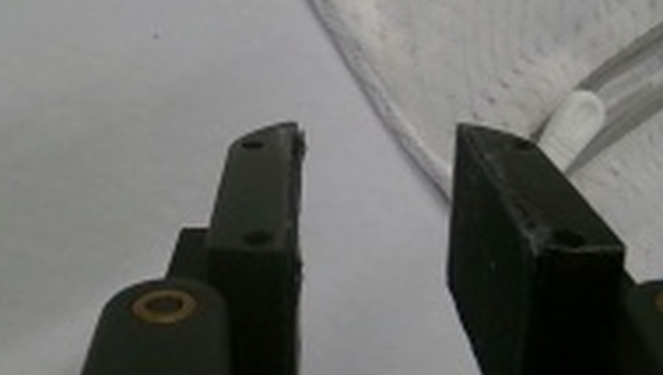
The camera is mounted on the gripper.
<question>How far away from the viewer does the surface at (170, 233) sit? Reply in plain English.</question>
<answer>Along the camera's viewing axis, the surface at (170, 233) is 14.3 centimeters out.</answer>
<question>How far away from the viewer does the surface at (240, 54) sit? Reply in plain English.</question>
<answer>Along the camera's viewing axis, the surface at (240, 54) is 16.0 centimeters out.</answer>
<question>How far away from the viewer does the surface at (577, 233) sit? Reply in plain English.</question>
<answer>Along the camera's viewing axis, the surface at (577, 233) is 7.9 centimeters out.</answer>
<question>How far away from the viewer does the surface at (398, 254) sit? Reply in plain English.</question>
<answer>Along the camera's viewing axis, the surface at (398, 254) is 16.6 centimeters out.</answer>
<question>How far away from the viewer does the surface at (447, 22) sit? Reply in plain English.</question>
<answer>Along the camera's viewing axis, the surface at (447, 22) is 18.3 centimeters out.</answer>
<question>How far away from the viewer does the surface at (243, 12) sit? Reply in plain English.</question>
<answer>Along the camera's viewing axis, the surface at (243, 12) is 16.3 centimeters out.</answer>
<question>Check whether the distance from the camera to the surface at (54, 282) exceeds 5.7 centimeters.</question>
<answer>yes</answer>
